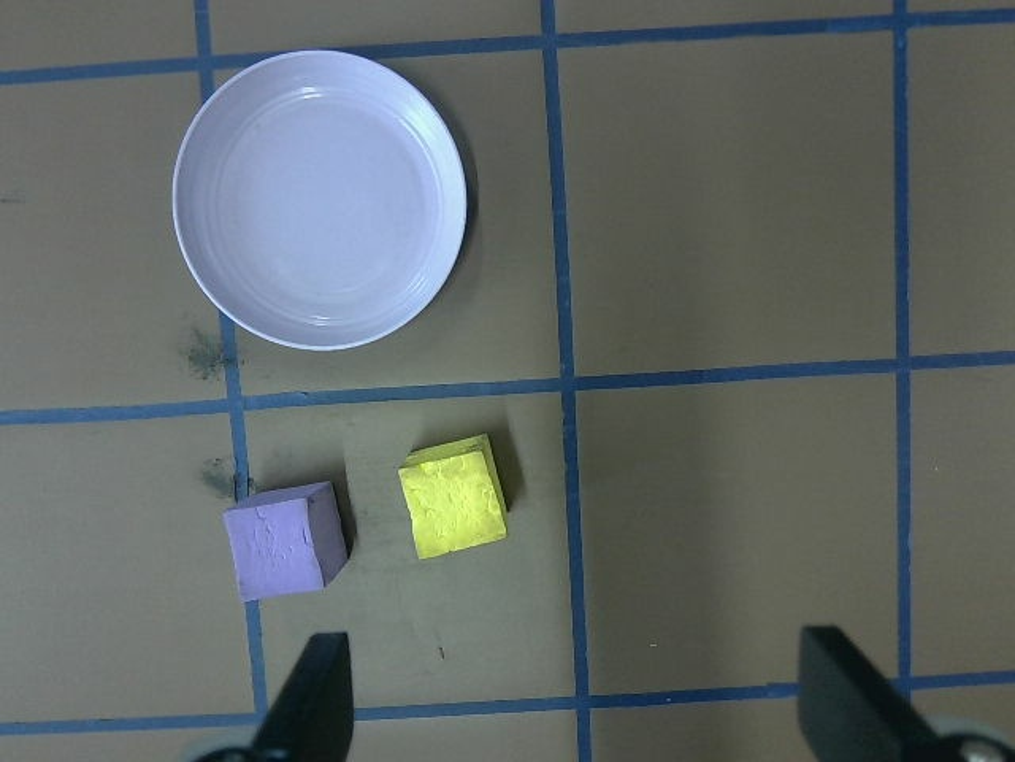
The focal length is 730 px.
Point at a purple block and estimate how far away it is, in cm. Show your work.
Pixel: (287, 540)
Edges: (232, 553), (341, 530)
Size in pixels = √((341 - 232)² + (553 - 530)²) = 111 px
Real size ≈ 7.5 cm
Distance = focal length · real size / size in pixels = 730 · 7.5 / 111 = 49.3 cm
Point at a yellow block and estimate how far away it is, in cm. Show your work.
Pixel: (449, 480)
Edges: (407, 508), (498, 485)
Size in pixels = √((498 - 407)² + (508 - 485)²) = 94 px
Real size ≈ 6.1 cm
Distance = focal length · real size / size in pixels = 730 · 6.1 / 94 = 47.4 cm
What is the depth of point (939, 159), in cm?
51.4
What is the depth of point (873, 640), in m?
0.541
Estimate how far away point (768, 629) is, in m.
0.541
